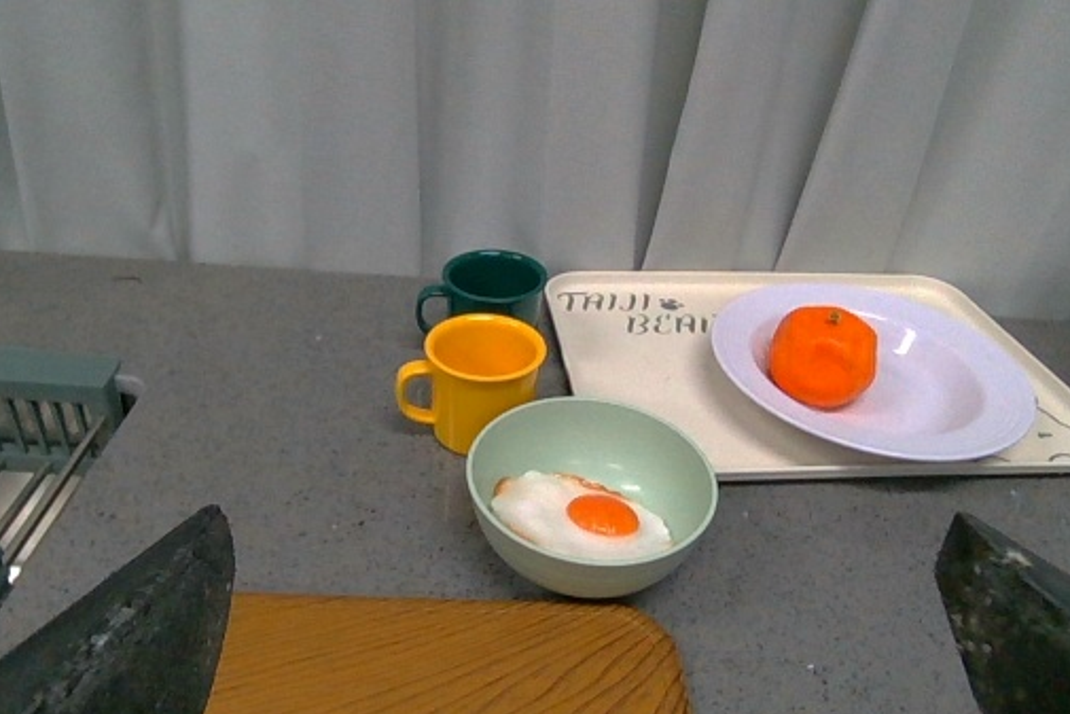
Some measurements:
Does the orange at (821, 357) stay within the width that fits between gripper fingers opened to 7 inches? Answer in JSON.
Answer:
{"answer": true}
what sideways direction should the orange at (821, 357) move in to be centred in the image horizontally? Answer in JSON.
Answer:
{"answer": "left"}
